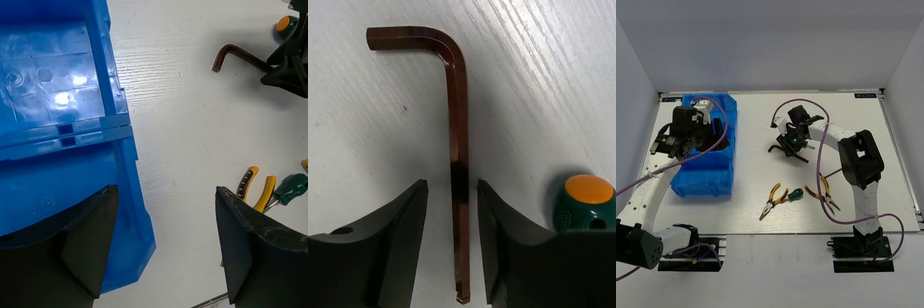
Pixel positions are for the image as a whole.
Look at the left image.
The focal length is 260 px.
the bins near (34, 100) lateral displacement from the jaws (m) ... left 0.163
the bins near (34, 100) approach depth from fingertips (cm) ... 16.9
